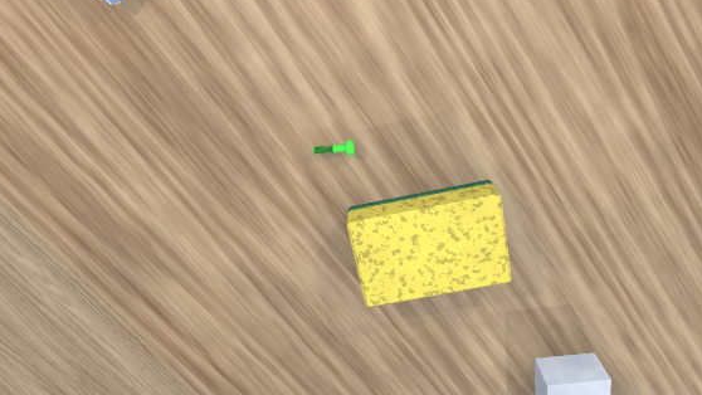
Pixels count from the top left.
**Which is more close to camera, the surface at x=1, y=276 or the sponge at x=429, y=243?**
The sponge at x=429, y=243

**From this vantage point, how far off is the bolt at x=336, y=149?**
35.7 cm

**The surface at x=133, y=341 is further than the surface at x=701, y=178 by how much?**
111.9 cm

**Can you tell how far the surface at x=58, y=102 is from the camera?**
35.5 cm

